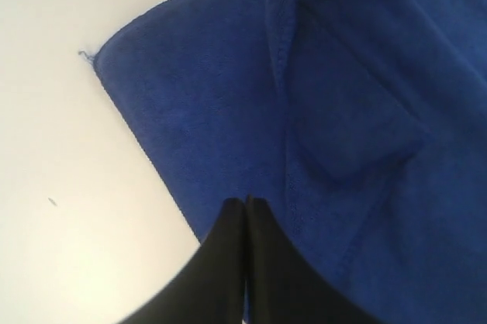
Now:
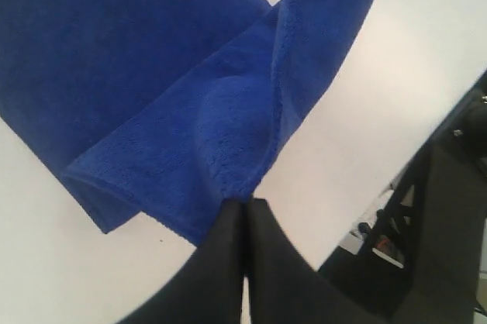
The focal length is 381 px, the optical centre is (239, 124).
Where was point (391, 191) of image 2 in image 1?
out of view
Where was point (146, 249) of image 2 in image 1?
out of view
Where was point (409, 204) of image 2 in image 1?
out of view
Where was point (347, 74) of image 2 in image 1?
out of view
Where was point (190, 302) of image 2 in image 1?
on the gripper
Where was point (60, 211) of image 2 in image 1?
out of view
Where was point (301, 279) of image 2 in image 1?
on the gripper
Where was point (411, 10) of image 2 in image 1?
out of view
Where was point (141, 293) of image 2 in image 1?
out of view
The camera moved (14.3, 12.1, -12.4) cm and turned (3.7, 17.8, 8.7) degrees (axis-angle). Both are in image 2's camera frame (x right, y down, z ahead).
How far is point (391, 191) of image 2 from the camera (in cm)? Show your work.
Match in image 1: out of view, so can't triangulate
Depth: about 54.3 cm
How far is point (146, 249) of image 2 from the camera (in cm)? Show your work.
Match in image 1: out of view, so can't triangulate
Depth: about 35.4 cm
